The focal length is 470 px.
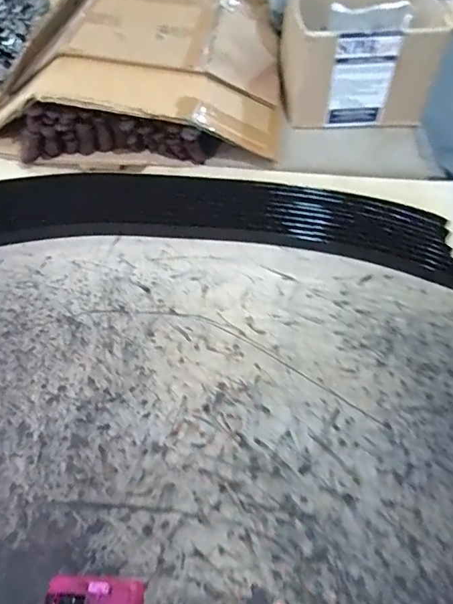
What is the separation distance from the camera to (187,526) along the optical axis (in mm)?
630

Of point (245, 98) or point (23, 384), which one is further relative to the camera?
point (245, 98)

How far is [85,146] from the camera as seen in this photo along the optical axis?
1.09 metres

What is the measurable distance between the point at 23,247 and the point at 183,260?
1.072 feet

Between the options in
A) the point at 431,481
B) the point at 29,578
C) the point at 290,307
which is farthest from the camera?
the point at 290,307

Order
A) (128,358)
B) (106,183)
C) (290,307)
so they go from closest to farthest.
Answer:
(128,358) < (290,307) < (106,183)

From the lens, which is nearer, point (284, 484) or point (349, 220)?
point (284, 484)

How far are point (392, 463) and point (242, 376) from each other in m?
0.26

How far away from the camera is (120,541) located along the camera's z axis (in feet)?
2.01

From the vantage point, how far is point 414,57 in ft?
3.72

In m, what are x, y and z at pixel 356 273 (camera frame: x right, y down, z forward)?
(0.255, -0.055, 0.928)

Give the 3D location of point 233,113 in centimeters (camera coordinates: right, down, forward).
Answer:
(1.5, -45.7, 113.3)

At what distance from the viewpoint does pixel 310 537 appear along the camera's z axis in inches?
24.82

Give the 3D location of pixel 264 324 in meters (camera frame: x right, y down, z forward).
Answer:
(0.068, 0.040, 0.844)

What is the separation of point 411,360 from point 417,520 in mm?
261

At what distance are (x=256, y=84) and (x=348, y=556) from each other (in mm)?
1123

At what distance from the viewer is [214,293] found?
0.88 m

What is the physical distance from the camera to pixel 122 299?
86.5 cm

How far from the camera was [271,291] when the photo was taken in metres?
0.89

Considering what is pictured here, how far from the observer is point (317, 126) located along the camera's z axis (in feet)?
4.03

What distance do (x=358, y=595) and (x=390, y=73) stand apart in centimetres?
110.0

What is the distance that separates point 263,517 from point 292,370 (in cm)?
23.8

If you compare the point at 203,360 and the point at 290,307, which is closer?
the point at 203,360
